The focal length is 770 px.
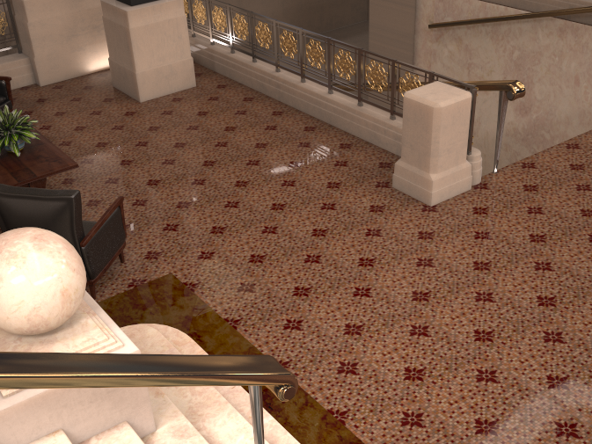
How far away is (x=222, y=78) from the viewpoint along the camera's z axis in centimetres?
897

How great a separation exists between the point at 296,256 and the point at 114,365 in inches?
119

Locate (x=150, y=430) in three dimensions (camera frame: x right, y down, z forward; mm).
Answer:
(-704, 1011, 3663)

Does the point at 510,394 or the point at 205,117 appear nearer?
the point at 510,394

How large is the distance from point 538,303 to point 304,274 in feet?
5.05

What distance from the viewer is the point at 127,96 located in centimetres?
864

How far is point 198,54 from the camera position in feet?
30.8

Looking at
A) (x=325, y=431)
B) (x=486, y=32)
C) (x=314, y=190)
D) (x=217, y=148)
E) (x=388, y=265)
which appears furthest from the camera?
(x=486, y=32)

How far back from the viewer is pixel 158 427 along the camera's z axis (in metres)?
3.70

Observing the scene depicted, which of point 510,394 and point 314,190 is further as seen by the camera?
point 314,190

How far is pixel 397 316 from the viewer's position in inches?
193

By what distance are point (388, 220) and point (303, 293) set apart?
1.14m

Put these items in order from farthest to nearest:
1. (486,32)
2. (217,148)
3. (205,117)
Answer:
1. (486,32)
2. (205,117)
3. (217,148)

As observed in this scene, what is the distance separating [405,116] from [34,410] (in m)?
3.84

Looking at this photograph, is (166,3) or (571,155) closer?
(571,155)

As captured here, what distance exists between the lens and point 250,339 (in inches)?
188

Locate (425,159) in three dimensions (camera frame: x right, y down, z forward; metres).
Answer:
(0.99, -0.47, 6.07)

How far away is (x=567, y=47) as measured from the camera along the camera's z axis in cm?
1026

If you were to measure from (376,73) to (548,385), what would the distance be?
3554mm

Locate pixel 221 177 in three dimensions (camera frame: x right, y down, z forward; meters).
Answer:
(-0.65, -0.39, 6.77)

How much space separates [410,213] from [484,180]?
0.82 m

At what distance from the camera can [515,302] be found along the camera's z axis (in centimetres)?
500

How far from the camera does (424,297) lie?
5.09m
